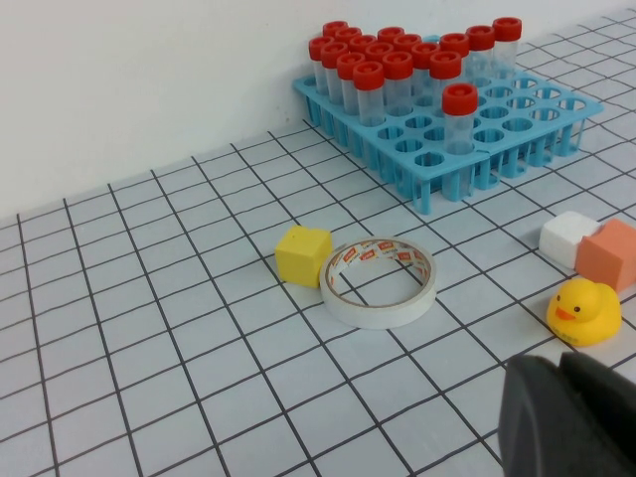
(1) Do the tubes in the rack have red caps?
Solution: Yes, they are red.
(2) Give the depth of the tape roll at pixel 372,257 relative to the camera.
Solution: Depth: 51.7cm.
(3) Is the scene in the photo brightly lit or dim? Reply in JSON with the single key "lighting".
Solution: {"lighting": "bright"}
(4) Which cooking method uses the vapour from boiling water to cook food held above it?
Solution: Steaming
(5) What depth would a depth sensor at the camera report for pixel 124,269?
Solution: It's about 54.0cm away.
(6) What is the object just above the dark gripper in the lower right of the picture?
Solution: It is a small yellow toy duck.
